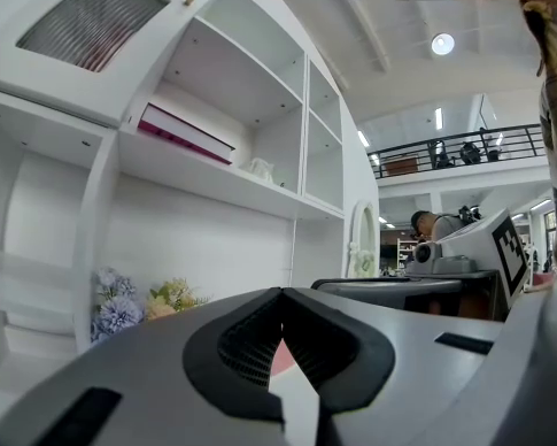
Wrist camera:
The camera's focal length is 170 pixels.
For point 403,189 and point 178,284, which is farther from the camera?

Point 403,189.

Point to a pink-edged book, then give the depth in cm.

185,132, 21.9 centimeters

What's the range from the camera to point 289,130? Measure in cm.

48.7 centimeters.

